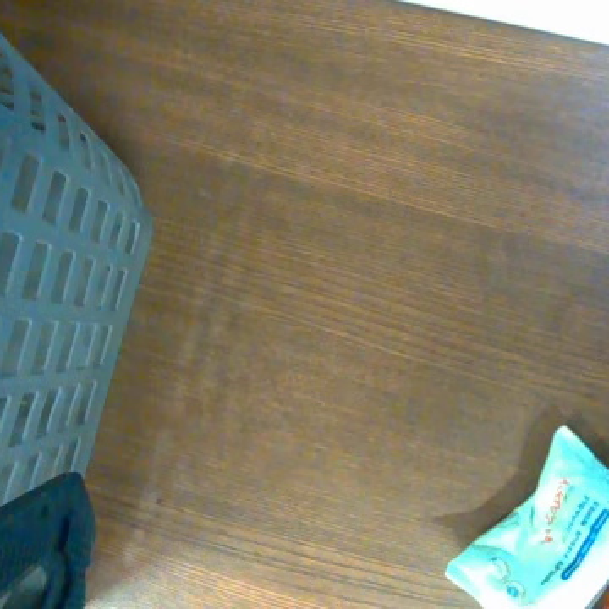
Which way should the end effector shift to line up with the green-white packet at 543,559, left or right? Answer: right
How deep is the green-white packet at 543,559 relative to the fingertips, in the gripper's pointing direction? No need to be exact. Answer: 0.17 metres
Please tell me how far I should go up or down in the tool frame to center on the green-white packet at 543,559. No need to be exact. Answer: down by 0.22 metres
